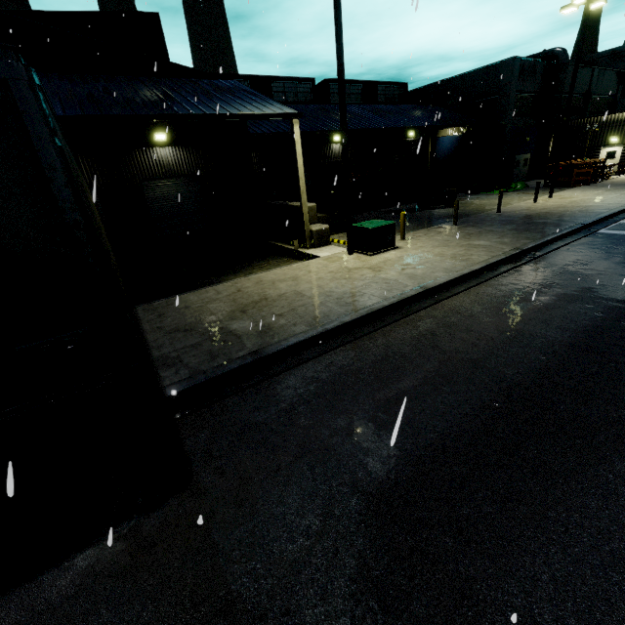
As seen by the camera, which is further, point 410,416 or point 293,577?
point 410,416

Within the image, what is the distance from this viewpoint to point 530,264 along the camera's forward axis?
10.2 m

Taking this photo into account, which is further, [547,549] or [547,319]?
[547,319]

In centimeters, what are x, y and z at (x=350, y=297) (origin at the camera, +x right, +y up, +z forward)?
(103, 42, 857)

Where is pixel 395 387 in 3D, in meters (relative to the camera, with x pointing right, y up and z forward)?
(1.43, -1.29, 5.40)

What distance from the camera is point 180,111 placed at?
11.0 meters

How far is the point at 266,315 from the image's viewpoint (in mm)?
8023

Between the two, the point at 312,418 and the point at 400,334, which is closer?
the point at 312,418

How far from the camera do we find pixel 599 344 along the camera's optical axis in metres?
5.92

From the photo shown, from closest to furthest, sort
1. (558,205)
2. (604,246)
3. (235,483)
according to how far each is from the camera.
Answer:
(235,483) < (604,246) < (558,205)

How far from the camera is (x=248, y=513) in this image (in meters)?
3.65

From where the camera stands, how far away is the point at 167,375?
5980 mm

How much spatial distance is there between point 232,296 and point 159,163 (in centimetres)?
1094

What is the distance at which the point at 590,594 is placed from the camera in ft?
8.83

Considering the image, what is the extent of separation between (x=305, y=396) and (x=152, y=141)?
16.2 meters

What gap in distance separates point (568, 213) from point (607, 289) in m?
10.1

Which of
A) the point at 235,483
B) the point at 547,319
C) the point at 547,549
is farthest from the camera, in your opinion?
the point at 547,319

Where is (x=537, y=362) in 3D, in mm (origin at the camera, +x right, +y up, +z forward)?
(4038, -902, 5605)

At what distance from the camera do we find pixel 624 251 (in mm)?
10438

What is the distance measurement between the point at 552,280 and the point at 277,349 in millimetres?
8061

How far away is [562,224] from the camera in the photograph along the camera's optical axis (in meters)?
13.6

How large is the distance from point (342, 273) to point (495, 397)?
645 centimetres

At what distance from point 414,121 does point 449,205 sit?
29.6 ft
